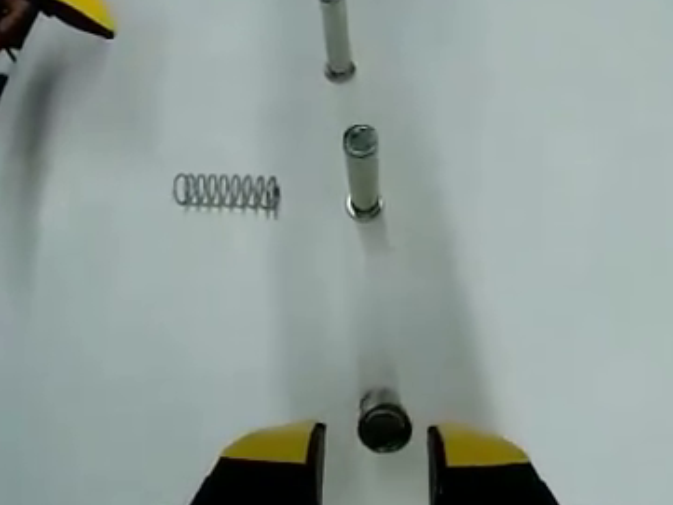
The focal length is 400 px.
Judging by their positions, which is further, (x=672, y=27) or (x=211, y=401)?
(x=672, y=27)

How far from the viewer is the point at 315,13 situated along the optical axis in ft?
0.72

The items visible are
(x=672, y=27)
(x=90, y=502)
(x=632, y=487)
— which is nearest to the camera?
(x=632, y=487)

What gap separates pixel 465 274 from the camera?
0.547ft

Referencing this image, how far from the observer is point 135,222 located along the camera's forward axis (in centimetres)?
18.8

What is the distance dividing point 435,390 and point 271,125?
0.15 meters

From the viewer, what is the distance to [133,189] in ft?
0.64

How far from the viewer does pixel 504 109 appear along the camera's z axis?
0.19m

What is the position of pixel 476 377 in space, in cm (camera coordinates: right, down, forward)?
(5.9, 5.3, 15.4)

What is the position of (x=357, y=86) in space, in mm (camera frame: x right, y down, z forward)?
(10, -89, 199)

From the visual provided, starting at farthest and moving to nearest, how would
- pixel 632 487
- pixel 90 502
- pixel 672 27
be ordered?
pixel 672 27
pixel 90 502
pixel 632 487

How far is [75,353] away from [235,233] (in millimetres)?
111

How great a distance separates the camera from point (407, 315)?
0.16 m

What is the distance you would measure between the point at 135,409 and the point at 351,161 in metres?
0.15

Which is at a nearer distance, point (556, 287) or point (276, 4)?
point (556, 287)

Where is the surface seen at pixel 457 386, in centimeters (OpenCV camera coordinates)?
(5.0, 5.7, 15.4)

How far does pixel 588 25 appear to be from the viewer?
206 millimetres

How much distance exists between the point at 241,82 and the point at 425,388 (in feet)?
0.61

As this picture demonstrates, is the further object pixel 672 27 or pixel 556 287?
pixel 672 27

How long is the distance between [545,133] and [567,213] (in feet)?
0.15

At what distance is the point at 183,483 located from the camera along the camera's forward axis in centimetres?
15.1

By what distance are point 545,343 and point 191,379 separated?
0.16 m

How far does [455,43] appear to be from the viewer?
204 mm
